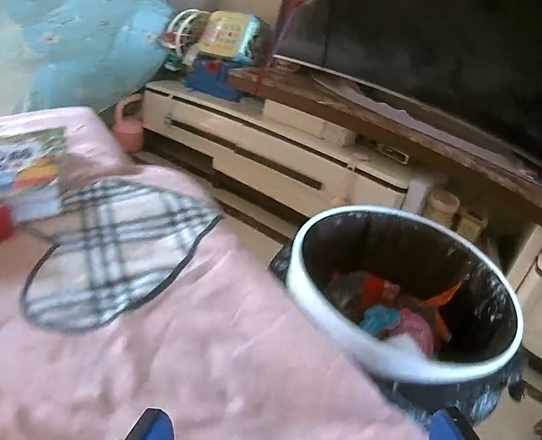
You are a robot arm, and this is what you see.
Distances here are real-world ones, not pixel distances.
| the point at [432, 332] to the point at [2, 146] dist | 20 inches |
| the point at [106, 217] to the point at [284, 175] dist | 38 inches |
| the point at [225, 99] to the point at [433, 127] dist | 29 inches |
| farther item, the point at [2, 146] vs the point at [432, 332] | The point at [2, 146] |
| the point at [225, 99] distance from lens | 56 inches |
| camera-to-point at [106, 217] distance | 13 inches |
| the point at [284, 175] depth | 50 inches |
